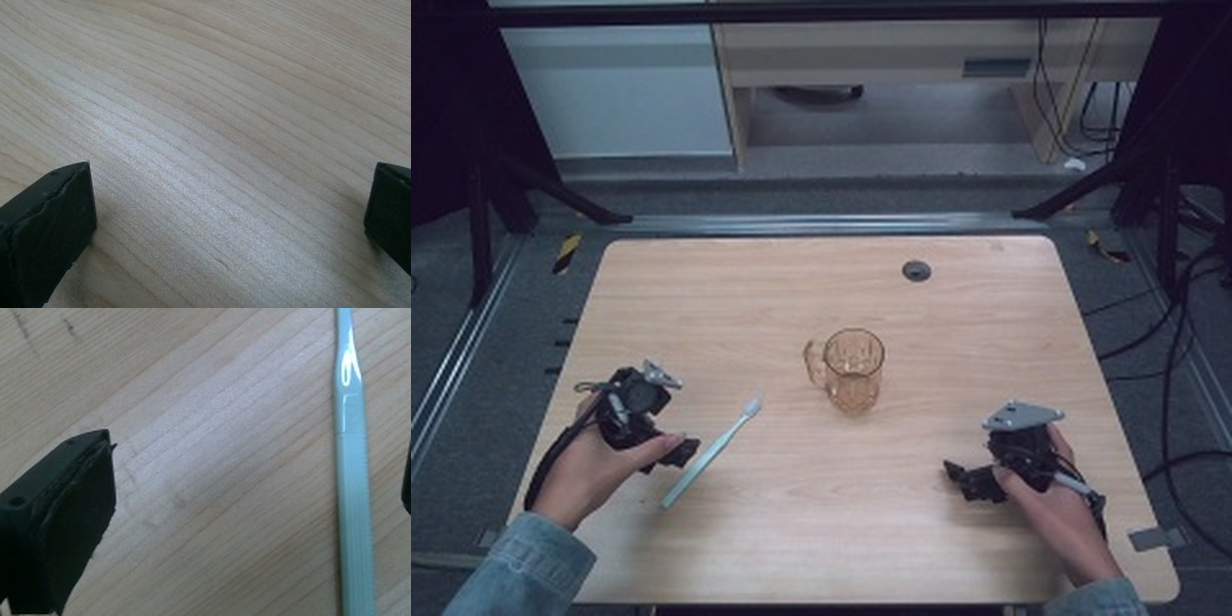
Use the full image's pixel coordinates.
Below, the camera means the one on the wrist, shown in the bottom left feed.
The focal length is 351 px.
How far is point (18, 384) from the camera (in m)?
0.173
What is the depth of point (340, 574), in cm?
14.6
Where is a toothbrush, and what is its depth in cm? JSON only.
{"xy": [350, 474], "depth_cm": 14.9}
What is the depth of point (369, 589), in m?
0.141
